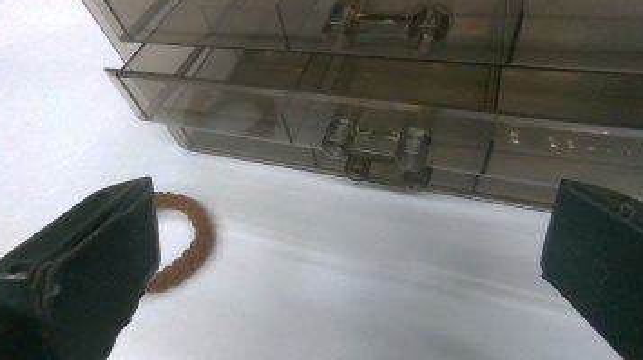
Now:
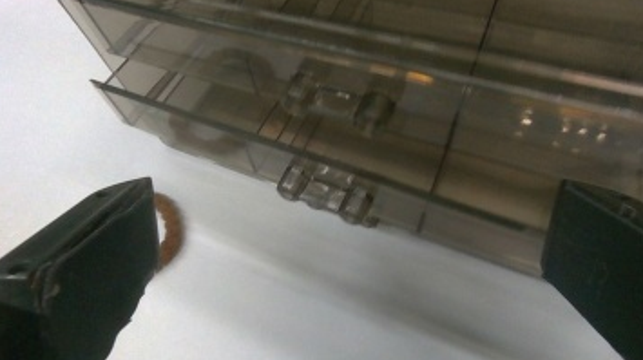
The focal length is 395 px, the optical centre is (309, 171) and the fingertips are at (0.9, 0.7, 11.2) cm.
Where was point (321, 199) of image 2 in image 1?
[372, 150]
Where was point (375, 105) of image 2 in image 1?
[430, 18]
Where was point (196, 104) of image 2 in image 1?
[225, 78]
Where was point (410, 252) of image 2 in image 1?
[463, 214]
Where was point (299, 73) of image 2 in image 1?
[340, 4]
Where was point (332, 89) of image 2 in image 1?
[378, 16]
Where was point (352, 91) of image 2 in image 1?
[400, 15]
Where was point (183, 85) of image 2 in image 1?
[210, 61]
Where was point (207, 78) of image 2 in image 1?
[235, 46]
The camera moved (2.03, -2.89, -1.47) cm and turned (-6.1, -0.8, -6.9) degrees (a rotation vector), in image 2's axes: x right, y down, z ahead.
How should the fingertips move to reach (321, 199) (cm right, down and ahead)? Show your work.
In image 1: (372, 150)
Lens distortion: small
With the camera's turn undone = (372, 150) rotated by (6.1, 0.8, 6.9) degrees = (383, 116)
Shift in y = 116 - 199 = -83 px
Pixels from centre = 116 - 171 = -55 px
Depth = (focal length * move down - pixels from centre * move ahead) / shift = (395 * (-2.89) - (-55) * (-1.47)) / (-83) = (-1141.55 - 80.85) / (-83) = -1222.4 / (-83) = 14.7 cm
Right of the camera = (x - centre x) * depth / focal length = (321 - 309) * 14.7 / 395 = 0.4 cm
Down from the camera = (y - centre y) * depth / focal length = (199 - 171) * 14.7 / 395 = 1.0 cm
From the fingertips = (right, down, depth) - fingertips = (0.4, 1.0, 14.7) - (0.9, 0.7, 11.2) = (-0.5, 0.3, 3.5) cm
Between the fingers? no
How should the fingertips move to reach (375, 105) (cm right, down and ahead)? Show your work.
In image 1: (430, 18)
Lens distortion: small
With the camera's turn undone = (430, 18) rotated by (6.1, 0.8, 6.9) degrees = (463, -16)
Shift in y = -16 - 105 = -121 px
Pixels from centre = -16 - 171 = -187 px
Depth = (focal length * move down - pixels from centre * move ahead) / shift = (395 * (-2.89) - (-187) * (-1.47)) / (-121) = (-1141.55 - 274.89) / (-121) = -1416.44 / (-121) = 11.7 cm
Right of the camera = (x - centre x) * depth / focal length = (375 - 309) * 11.7 / 395 = 2.0 cm
Down from the camera = (y - centre y) * depth / focal length = (105 - 171) * 11.7 / 395 = -2.0 cm
From the fingertips = (right, down, depth) - fingertips = (2.0, -2.0, 11.7) - (0.9, 0.7, 11.2) = (1.1, -2.7, 0.5) cm
Between the fingers? no
